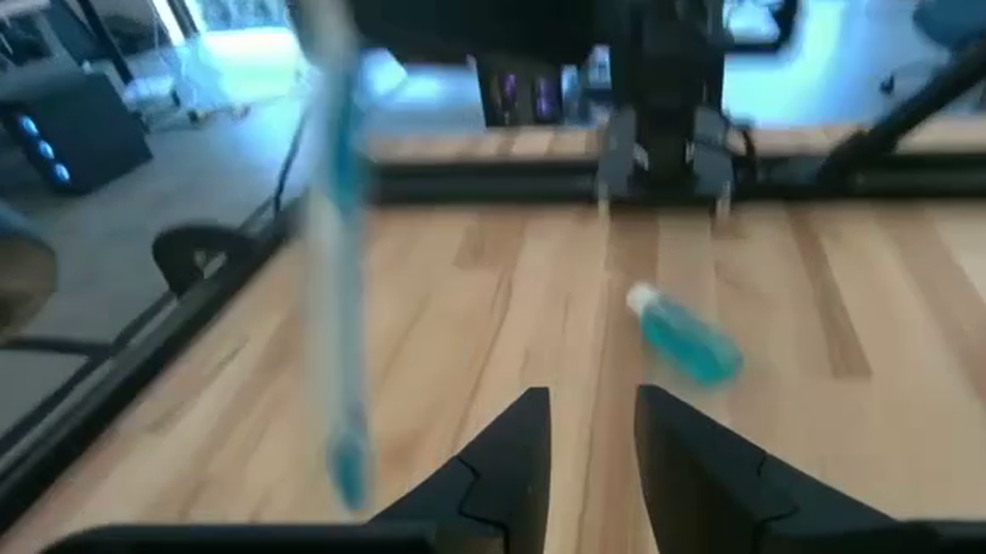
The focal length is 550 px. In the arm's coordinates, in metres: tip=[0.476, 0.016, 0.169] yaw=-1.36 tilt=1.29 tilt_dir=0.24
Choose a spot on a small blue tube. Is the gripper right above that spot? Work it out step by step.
Small blue tube: pixel (692, 347)
Spot straight below the gripper: below the image
Error right in the image ≈ 0.064 m
Error up in the image ≈ 0.184 m
Image right, in the arm's axes = (cos(yaw), sin(yaw)) = (cos(-1.36), sin(-1.36)) = (0.209, -0.978)
Image up, in the arm's axes = (-sin(yaw), cos(yaw)) = (0.978, 0.209)
Move = error right × image right + error up × image up = 0.064 × (0.209, -0.978) + 0.184 × (0.978, 0.209) = (0.193, -0.024) m
Goal = tip + move = (0.476, 0.016) + (0.193, -0.024) = (0.669, -0.008) m
Distance to move = √(0.193² + (-0.024)²) = 0.194 m
Lined up (within 0.02 m)? 0.194 ≥ 0.02, so no
